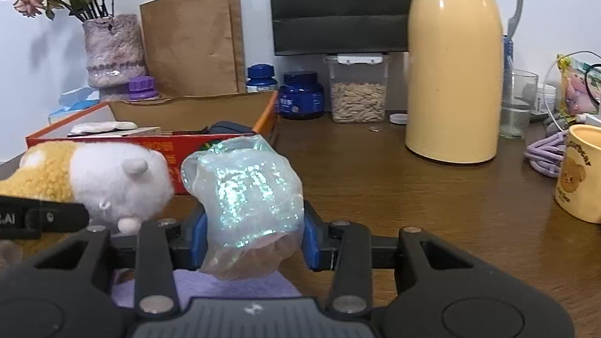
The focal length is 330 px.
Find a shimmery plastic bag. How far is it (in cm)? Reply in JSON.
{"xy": [247, 187], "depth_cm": 12.2}
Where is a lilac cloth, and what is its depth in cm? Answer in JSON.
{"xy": [266, 287], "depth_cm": 20.3}
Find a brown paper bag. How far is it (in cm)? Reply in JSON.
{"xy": [188, 28], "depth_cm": 60.8}
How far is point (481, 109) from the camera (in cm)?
33.5
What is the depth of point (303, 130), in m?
0.55
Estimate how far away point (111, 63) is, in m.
0.61
